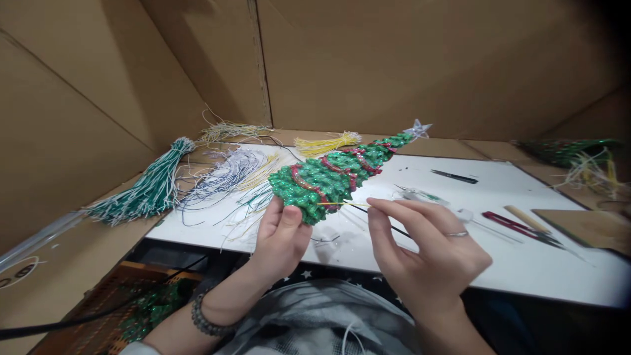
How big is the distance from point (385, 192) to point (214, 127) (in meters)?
0.662

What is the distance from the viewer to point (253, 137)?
0.553m

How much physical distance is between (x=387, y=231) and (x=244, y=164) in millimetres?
388

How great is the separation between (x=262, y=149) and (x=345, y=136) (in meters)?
0.283

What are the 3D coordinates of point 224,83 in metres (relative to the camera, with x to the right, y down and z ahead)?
(-0.300, -0.413, 0.485)

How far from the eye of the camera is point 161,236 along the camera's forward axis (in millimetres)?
242

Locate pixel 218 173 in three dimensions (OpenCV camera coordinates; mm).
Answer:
(-249, -14, 376)

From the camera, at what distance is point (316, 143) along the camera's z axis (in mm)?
501

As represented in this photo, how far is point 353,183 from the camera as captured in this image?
0.170 meters

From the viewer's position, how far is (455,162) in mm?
533

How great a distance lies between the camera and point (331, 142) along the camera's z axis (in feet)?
1.671

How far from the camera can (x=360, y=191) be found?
15.35 inches

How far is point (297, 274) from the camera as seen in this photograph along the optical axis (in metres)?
0.367

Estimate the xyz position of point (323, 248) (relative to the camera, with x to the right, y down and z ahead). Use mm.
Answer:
(10, 152, 259)

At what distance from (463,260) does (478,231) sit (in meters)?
0.284

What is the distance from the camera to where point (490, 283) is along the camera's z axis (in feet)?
0.810
